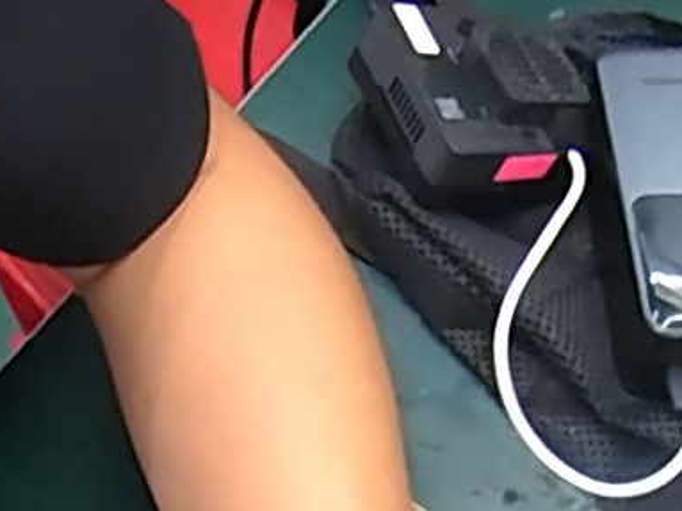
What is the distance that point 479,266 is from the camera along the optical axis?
0.392m

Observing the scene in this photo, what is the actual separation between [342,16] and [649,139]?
15.5cm

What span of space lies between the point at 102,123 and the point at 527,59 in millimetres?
170

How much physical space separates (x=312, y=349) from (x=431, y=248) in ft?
0.354

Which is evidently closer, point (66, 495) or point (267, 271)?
point (267, 271)

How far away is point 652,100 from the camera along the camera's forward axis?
399mm

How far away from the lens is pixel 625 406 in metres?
0.376

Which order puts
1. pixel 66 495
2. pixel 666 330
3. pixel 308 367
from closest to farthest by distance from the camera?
pixel 308 367 < pixel 666 330 < pixel 66 495

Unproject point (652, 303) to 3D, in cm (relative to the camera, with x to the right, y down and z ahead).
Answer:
(10.6, 1.6, 35.2)

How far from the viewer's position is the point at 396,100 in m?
0.406

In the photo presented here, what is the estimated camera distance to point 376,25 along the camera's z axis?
42.3 cm

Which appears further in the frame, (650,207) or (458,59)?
(458,59)

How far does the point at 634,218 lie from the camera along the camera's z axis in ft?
1.228

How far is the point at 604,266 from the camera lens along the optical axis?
1.359 ft

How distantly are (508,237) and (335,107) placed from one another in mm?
119

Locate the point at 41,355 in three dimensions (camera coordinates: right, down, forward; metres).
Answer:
(-0.110, 0.037, 0.403)

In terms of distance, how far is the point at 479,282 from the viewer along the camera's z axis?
1.290ft

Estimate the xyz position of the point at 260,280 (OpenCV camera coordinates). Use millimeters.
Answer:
(-23, 8, 317)

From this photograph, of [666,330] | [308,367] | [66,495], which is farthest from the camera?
[66,495]

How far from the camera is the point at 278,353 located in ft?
0.992

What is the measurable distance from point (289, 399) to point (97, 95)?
0.105 meters

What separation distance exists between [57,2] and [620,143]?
20.1cm

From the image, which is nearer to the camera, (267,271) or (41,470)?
(267,271)
